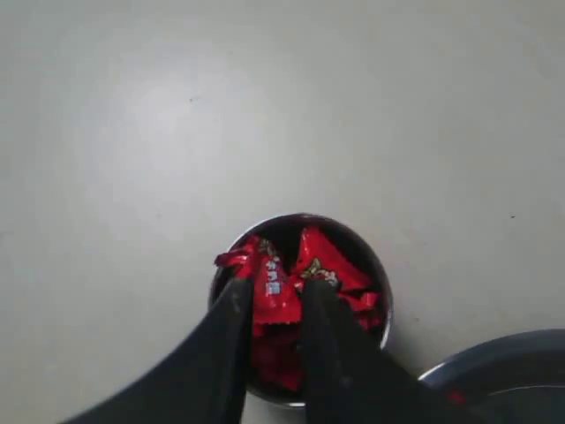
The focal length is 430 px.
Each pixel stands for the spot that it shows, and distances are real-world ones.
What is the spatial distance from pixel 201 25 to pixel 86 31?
3.27 inches

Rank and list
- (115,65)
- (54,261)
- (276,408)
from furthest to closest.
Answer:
(115,65), (54,261), (276,408)

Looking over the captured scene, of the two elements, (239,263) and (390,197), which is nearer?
(239,263)

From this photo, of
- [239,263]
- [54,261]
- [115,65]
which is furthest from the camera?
[115,65]

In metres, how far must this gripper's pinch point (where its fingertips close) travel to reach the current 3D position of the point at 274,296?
0.03

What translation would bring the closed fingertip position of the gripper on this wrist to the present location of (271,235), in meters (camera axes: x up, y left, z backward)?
(0.015, 0.003, -0.049)

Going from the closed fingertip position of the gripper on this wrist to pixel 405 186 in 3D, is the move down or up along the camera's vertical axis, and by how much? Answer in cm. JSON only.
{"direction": "up", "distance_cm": 3.6}

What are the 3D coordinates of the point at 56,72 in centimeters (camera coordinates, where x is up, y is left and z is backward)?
(8.2, 15.4, -30.0)

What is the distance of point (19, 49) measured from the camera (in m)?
0.31

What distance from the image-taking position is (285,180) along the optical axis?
255mm

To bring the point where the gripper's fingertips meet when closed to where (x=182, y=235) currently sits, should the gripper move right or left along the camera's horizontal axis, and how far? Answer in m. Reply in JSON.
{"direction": "left", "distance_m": 0.056}

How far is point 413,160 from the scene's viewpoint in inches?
9.90

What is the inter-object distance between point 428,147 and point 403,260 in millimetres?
69

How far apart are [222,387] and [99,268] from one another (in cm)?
20.3

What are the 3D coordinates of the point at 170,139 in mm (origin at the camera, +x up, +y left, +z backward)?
(34, 69, -273)

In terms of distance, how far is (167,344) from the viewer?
229 mm

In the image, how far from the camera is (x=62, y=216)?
26.1 centimetres

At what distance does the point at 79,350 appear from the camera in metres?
0.23

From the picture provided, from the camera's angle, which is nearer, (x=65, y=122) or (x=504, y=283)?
(x=504, y=283)

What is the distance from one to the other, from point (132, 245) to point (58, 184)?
6.5 cm

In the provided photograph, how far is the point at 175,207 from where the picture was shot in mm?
256

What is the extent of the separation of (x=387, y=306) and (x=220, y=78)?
191 mm

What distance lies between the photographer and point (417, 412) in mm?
61

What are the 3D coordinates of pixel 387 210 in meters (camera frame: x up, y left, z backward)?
(-0.010, -0.059, -0.243)

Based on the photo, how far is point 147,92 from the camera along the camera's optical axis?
287mm

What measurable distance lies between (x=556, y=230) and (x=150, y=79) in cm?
25.7
